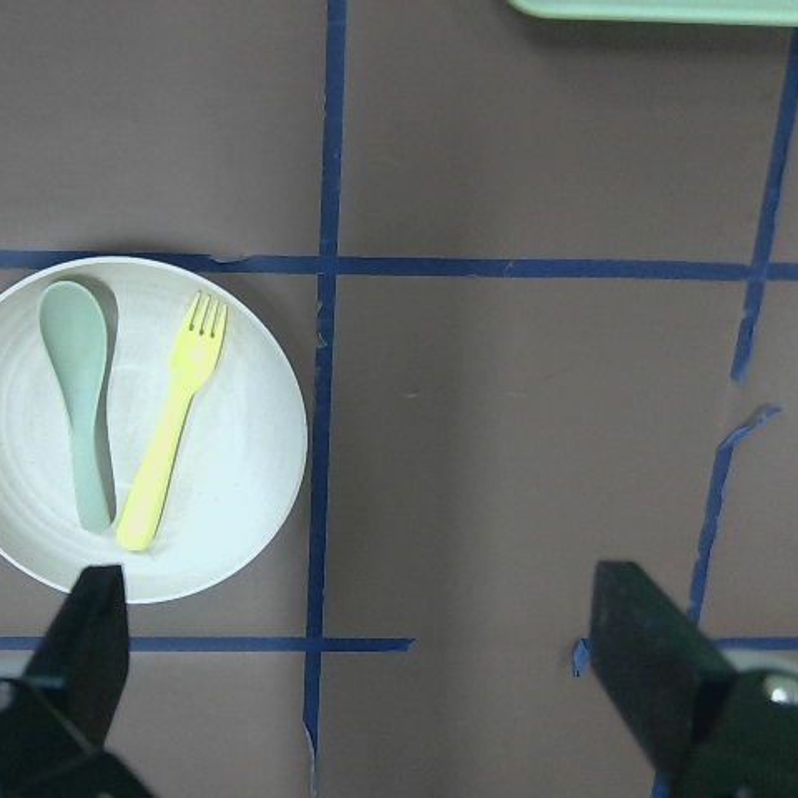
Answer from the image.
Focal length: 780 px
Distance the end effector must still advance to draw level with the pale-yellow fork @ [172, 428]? 277mm.
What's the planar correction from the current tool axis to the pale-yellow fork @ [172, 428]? 91mm left, 37mm down.
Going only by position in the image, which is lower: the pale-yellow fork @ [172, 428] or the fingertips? The fingertips.
